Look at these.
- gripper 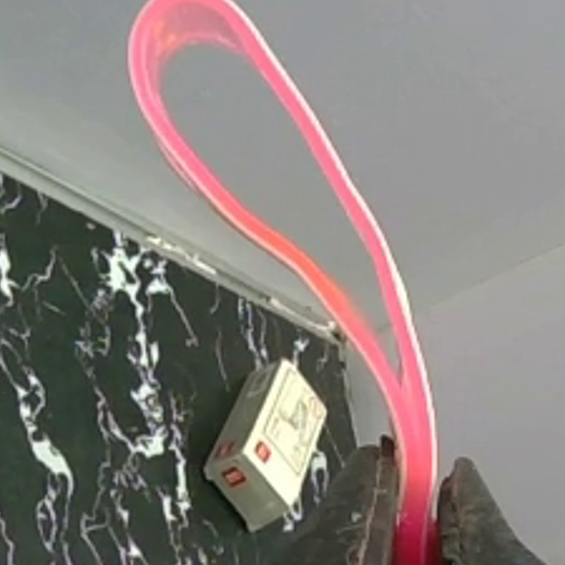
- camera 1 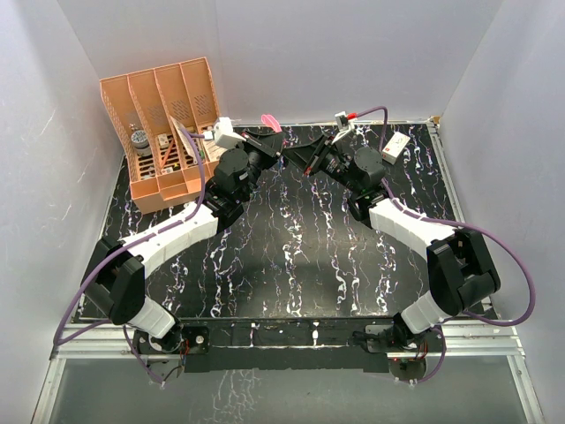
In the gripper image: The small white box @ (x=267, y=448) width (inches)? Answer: 2.4 in
